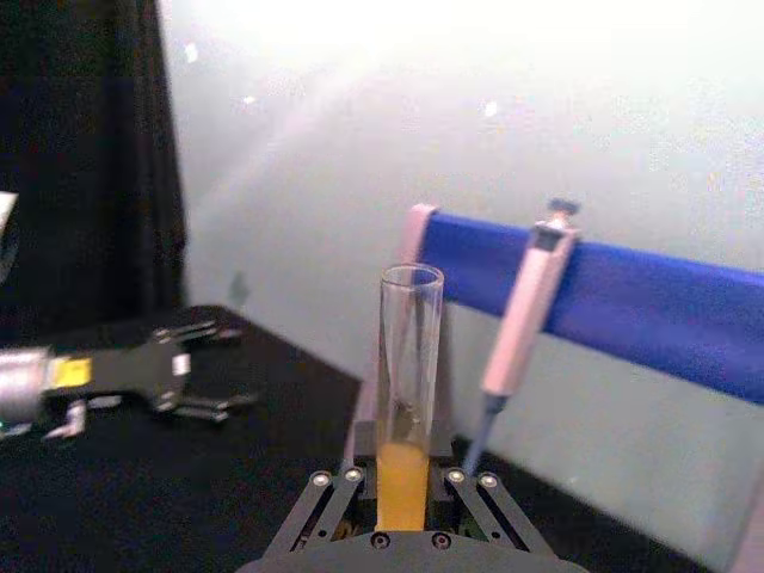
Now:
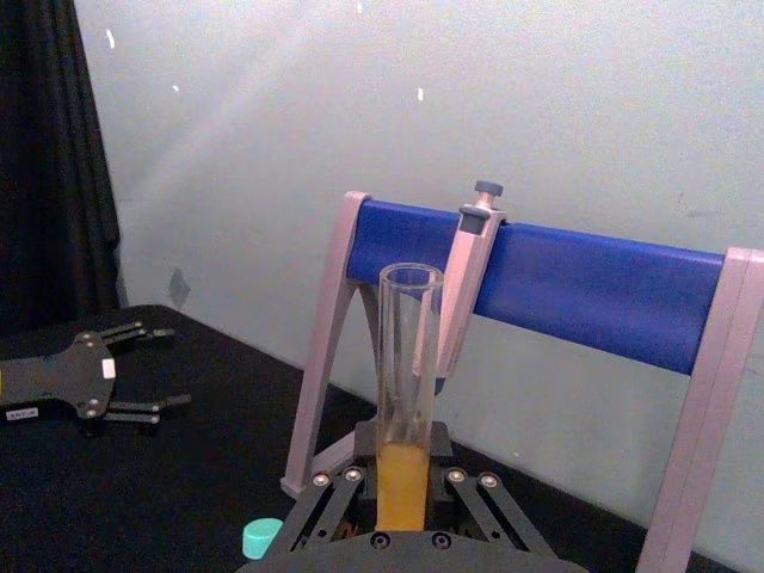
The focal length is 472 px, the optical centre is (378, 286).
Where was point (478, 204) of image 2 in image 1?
[551, 222]
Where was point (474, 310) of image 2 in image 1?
[543, 330]
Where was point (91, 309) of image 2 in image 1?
[157, 305]
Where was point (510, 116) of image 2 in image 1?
[584, 132]
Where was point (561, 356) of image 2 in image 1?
[629, 379]
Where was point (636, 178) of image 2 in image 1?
[721, 199]
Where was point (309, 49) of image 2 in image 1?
[380, 63]
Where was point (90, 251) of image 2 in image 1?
[160, 251]
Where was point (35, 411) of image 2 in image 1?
[116, 400]
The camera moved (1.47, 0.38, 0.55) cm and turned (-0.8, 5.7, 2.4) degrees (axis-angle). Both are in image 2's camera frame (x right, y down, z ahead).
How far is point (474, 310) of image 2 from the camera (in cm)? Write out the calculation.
In image 1: (543, 330)
Lens distortion: small
Without the rotation = (543, 330) rotated by (0.8, -5.7, -2.4) degrees = (493, 316)
Disparity in x = 493 - 474 = 19 px
Pixels from centre = 493 - 378 = 115 px
Depth = (focal length × move right - pixels from centre × move ahead) / disparity = (472 × 1.47 - 115 × 0.55) / 19 = (693.84 - 63.25) / 19 = 630.59 / 19 = 33.2 cm
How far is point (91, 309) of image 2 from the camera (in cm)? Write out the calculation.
In image 1: (157, 305)
Lens distortion: small
Without the rotation = (157, 305) rotated by (0.8, -5.7, -2.4) degrees = (98, 310)
Disparity in x = 98 - 91 = 7 px, too small to triangulate
Estimated depth ≈ 90.8 cm
